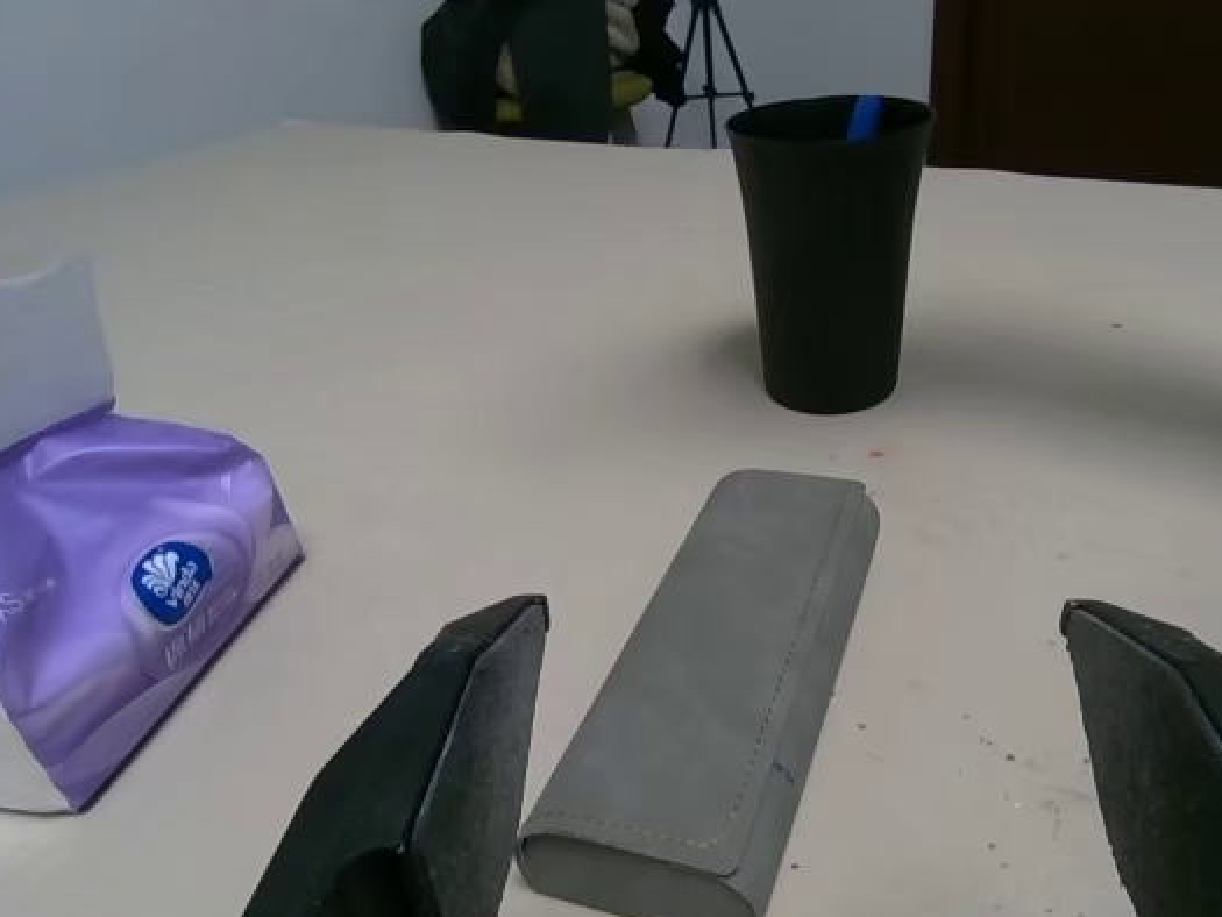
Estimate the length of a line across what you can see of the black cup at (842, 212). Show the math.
Actual span ≈ 12.9 cm
Edge pixels: (826, 99), (870, 405)
Span in the image = √((870 − 826)² + (405 − 99)²) = 309 px
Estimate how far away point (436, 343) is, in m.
0.49
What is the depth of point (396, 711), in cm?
8.8
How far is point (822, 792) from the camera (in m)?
0.23
